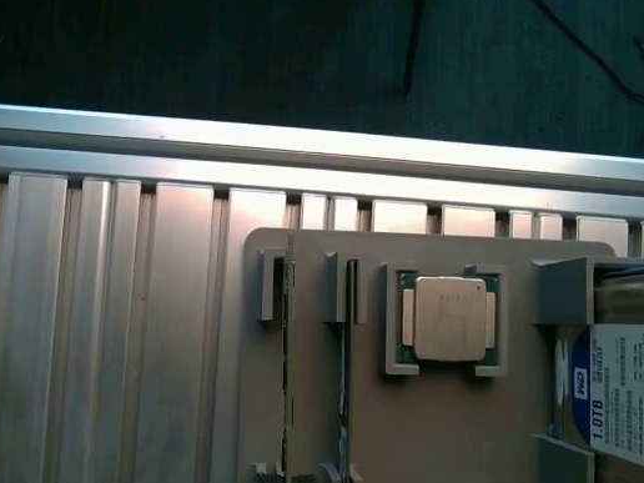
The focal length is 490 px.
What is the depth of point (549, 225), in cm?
27.8
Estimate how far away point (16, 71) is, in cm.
109.2
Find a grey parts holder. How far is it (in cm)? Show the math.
Location: (438, 434)
Edges: (239, 382), (552, 395)
Size in the image = sqrt((552 - 239)**2 + (395 - 382)**2) = 313 px
Real size ~ 17.0 cm
Distance from the camera = focal length * real size / size in the image = 490 * 17.0 / 313 = 26.6 cm
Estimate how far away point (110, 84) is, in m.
1.103
